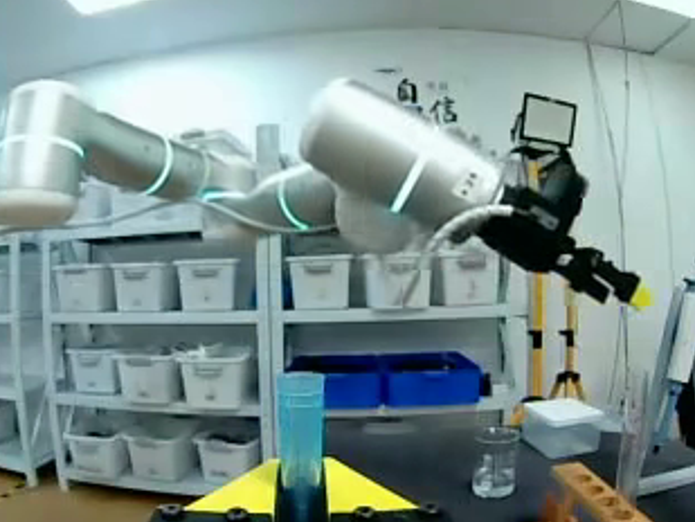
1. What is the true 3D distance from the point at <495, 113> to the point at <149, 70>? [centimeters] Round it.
approx. 216 cm
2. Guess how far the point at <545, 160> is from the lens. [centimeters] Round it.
approx. 209 cm
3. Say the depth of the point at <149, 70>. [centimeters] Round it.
approx. 269 cm
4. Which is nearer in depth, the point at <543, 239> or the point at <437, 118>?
the point at <543, 239>
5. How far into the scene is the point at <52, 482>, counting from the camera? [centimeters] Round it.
approx. 205 cm
